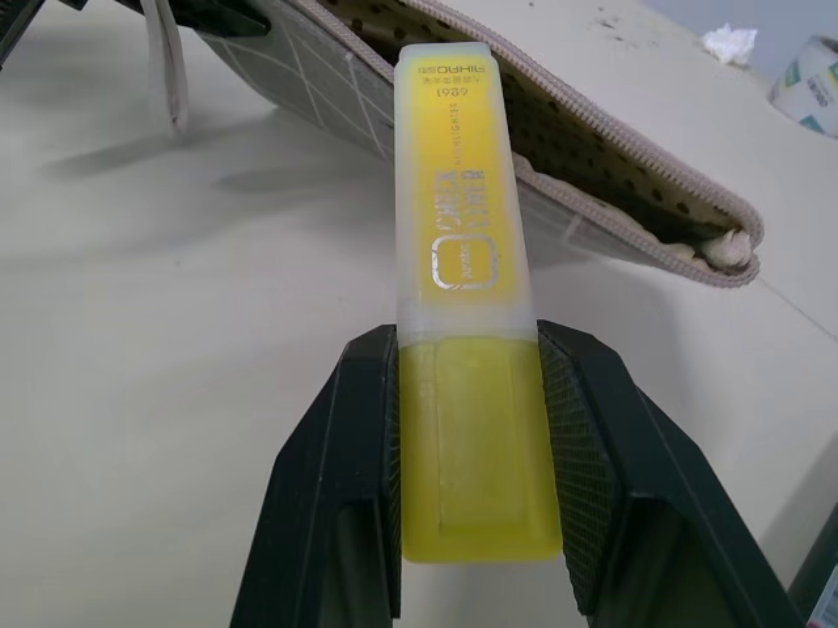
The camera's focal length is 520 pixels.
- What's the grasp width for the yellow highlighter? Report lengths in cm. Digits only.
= 2.4
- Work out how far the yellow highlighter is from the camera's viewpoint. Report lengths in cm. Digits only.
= 7.8
